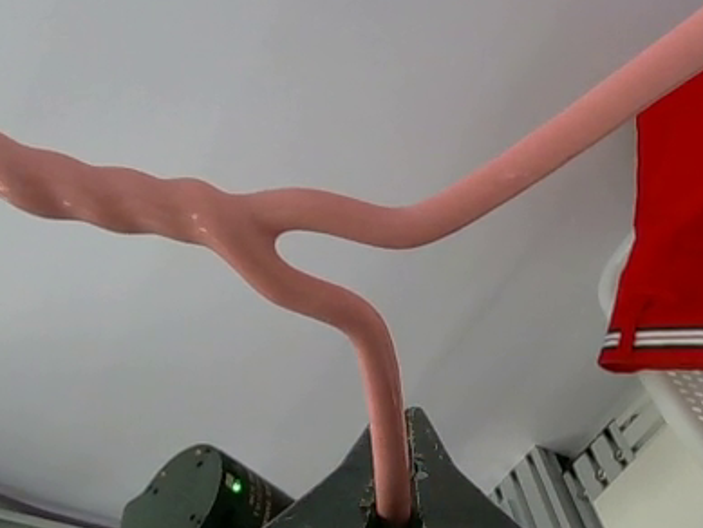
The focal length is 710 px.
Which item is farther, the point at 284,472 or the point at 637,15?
the point at 284,472

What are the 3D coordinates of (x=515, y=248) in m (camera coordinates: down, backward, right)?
(-0.014, -0.629, 0.148)

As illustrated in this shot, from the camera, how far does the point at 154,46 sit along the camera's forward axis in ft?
1.700

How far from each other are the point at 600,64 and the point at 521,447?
41.7cm

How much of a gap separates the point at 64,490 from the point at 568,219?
1.862 ft

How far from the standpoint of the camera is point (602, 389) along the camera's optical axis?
2.377 feet

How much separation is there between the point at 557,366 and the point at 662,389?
0.674 ft

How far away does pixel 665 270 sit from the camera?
20.49 inches

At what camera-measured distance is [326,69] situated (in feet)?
1.760

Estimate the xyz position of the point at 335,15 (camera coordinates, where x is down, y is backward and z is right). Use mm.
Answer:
(-175, -518, -10)

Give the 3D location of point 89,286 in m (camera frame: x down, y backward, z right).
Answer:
(0.020, -0.612, -0.217)

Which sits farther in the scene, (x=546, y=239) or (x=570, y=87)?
(x=546, y=239)

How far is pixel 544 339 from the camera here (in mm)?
685

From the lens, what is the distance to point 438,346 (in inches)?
26.72

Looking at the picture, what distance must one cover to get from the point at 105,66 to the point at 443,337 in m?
0.365

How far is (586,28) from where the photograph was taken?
0.536m

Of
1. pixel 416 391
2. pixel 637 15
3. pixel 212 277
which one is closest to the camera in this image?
pixel 637 15

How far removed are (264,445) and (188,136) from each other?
1.082 ft

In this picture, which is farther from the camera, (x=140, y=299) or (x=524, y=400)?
(x=524, y=400)

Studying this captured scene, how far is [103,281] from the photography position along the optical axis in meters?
0.610

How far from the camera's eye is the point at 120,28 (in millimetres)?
510

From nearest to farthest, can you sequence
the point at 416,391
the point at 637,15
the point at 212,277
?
the point at 637,15 < the point at 212,277 < the point at 416,391

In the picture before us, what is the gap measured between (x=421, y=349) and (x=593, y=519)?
23.5 cm
